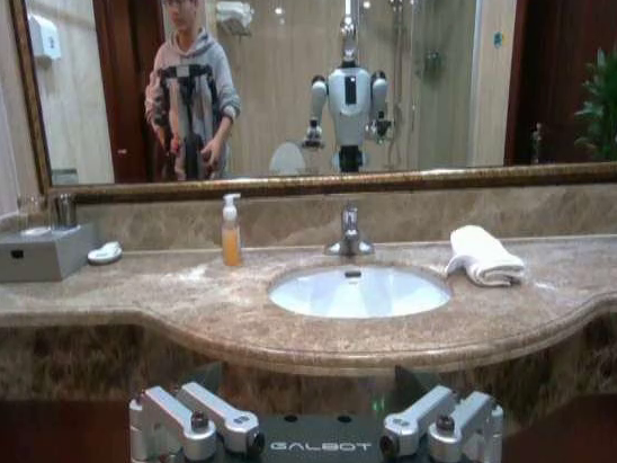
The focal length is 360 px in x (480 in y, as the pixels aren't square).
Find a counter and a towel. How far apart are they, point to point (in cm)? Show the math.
Counter: pixel (196, 299), depth ≈ 78.6 cm
Towel: pixel (485, 255), depth ≈ 75.3 cm
Gap across the image ≈ 61.4 cm
Depth gap = 78.6 - 75.3 = 3.3 cm
Total distance = sqrt(gap across the image^2 + depth gap^2) = sqrt(61.4^2 + 3.3^2) = 61.5 cm
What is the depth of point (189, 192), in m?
1.04
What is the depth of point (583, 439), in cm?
84.9
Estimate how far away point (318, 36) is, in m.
2.85
